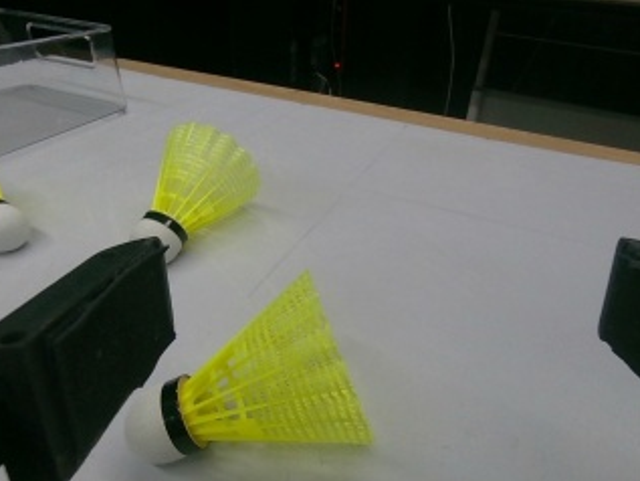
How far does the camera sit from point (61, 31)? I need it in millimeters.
426
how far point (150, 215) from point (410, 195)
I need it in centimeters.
17.7
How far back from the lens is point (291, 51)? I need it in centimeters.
153.9
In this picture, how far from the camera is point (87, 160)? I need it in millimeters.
355
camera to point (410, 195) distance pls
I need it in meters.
0.319
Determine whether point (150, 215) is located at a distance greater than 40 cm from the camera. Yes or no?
no
